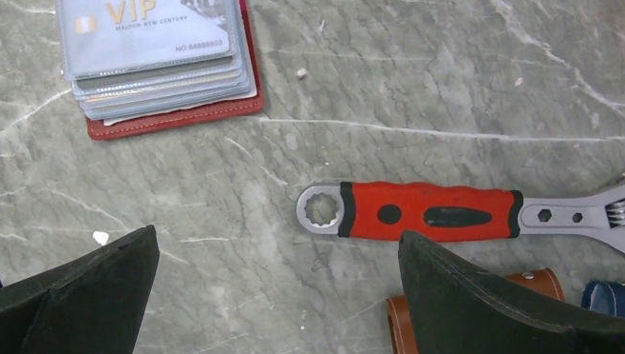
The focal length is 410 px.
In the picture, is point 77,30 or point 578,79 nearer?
point 77,30

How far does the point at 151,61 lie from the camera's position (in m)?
0.21

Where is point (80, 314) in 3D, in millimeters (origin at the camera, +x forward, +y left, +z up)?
(92, 54, -32)

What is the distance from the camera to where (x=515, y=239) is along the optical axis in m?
0.27

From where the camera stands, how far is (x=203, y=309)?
0.26 meters

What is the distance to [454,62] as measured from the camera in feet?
0.82

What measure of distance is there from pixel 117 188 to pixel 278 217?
0.10m

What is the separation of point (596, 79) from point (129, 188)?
0.29 meters

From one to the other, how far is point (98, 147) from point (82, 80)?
0.04 meters

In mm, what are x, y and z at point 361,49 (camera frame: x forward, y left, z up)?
(246, -28, 75)

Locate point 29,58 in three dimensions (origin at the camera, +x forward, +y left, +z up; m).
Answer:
(0.235, 0.167, 0.070)

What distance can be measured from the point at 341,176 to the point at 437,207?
0.195 feet

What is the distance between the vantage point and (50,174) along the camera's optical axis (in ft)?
0.80

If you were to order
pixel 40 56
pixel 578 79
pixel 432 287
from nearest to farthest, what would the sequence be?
pixel 432 287 < pixel 40 56 < pixel 578 79

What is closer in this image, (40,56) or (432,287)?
(432,287)

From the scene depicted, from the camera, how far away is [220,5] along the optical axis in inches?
8.58

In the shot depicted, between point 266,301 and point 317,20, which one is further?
point 266,301

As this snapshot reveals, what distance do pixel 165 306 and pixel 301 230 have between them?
0.332ft

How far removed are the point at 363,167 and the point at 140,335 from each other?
0.594 feet

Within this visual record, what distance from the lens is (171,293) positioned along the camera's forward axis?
0.848 ft

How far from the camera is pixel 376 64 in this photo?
24.8 centimetres

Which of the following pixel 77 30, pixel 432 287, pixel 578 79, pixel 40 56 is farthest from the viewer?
pixel 578 79

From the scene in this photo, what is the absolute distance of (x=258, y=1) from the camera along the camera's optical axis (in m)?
0.24
